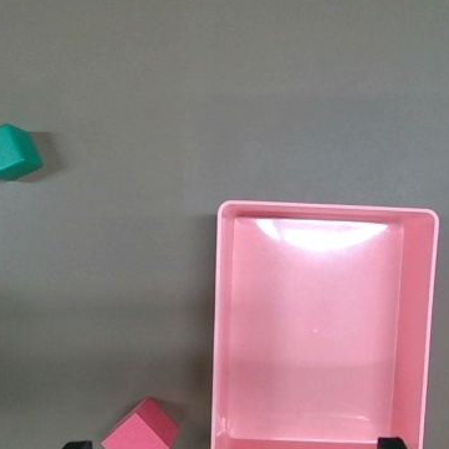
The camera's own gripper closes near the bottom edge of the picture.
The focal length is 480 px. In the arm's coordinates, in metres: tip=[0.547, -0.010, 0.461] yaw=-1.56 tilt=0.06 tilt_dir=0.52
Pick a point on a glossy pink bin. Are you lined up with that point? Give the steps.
Glossy pink bin: at (423, 332)
Spot straight below the gripper: (266, 294)
Gap right in the image ≈ 0.180 m
Gap up in the image ≈ -0.038 m
Image right, in the arm's axes = (cos(yaw), sin(yaw)) = (cos(-1.56), sin(-1.56)) = (0.011, -1.000)
Image up, in the arm's axes = (-sin(yaw), cos(yaw)) = (1.000, 0.011)
Move = gap right × image right + gap up × image up = 0.180 × (0.011, -1.000) + (-0.038) × (1.000, 0.011) = (-0.036, -0.180) m
Goal = tip + move = (0.547, -0.010) + (-0.036, -0.180) = (0.511, -0.190) m
Length of the move = √((-0.036)² + (-0.180)²) = 0.184 m
Lined up (within 0.02 m)? 0.184 ≥ 0.02, so no
